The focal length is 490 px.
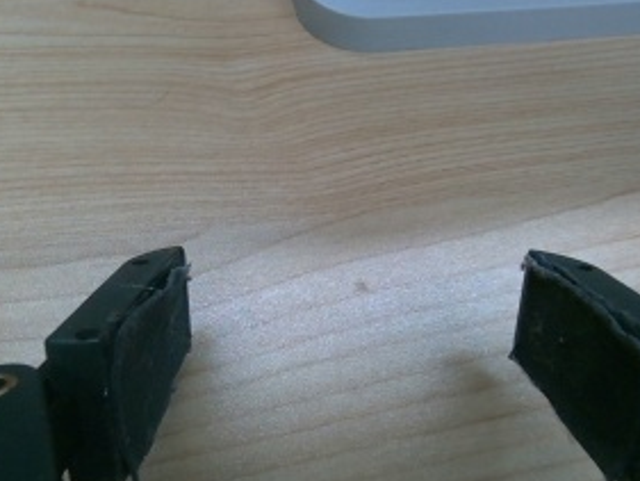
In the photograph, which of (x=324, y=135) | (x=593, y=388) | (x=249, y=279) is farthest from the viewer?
(x=324, y=135)

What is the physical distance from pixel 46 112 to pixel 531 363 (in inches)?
5.48

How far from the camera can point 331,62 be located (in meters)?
0.16

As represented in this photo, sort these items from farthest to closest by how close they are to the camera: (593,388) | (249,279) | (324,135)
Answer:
(324,135) > (249,279) > (593,388)

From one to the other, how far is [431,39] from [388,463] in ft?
0.42

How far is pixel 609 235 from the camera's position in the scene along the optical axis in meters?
0.13

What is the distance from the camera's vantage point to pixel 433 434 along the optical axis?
0.10 m

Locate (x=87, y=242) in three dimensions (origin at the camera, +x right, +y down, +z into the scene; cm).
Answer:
(-5.6, 0.1, 11.7)

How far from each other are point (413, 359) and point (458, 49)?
10.8 cm

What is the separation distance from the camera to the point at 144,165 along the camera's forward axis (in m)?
0.13

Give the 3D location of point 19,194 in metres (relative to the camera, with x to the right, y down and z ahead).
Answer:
(-0.076, -0.012, 0.122)

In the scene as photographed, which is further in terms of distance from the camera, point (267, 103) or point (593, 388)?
point (267, 103)

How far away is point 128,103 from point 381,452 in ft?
0.38

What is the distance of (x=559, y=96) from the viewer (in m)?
0.16

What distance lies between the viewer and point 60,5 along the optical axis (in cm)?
16.0

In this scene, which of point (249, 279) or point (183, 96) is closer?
point (249, 279)

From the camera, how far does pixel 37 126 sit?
0.439ft

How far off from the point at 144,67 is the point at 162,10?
0.090 ft

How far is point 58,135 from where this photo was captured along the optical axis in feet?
0.44

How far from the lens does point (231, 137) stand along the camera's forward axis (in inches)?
5.41

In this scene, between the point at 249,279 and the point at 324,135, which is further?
the point at 324,135

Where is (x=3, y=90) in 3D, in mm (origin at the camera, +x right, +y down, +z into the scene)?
(-91, -43, 139)

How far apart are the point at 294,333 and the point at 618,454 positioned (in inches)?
2.49
